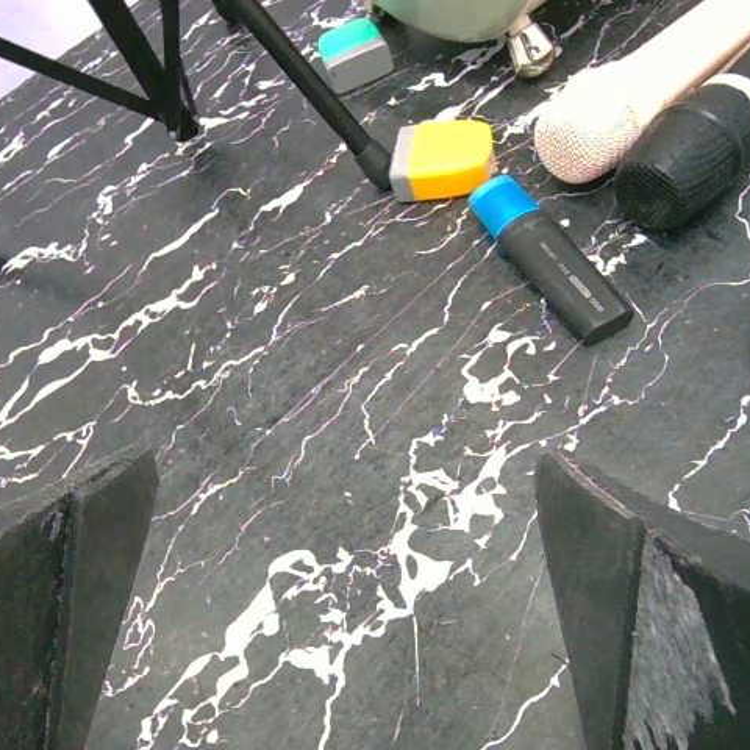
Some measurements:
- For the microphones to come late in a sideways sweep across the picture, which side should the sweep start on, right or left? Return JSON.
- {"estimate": "left"}
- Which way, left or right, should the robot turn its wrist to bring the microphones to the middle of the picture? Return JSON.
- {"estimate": "right"}
